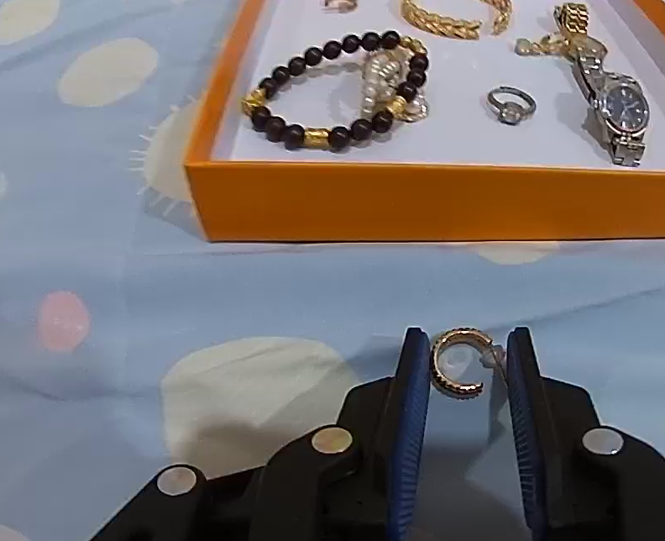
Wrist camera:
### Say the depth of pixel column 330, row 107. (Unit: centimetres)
19

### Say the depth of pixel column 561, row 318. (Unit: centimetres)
14

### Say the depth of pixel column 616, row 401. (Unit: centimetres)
12

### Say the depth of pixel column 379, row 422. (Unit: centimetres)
9

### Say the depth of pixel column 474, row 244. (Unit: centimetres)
15

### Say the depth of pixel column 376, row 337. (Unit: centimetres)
14

